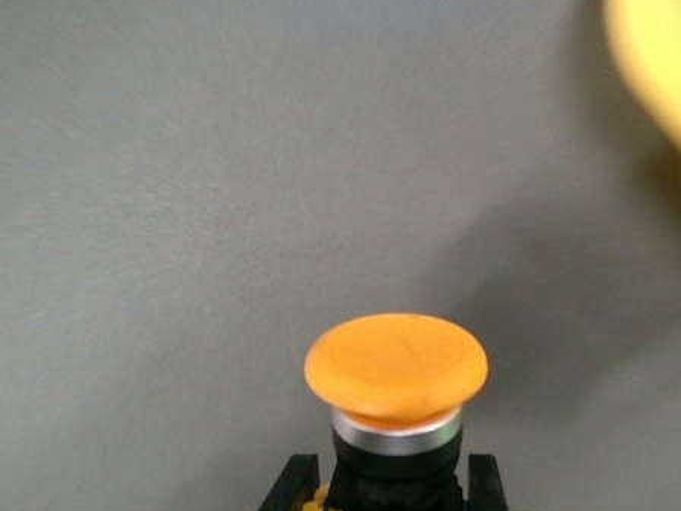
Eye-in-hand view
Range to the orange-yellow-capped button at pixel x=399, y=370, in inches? 5 inches
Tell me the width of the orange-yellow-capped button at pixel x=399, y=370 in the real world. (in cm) 4 centimeters
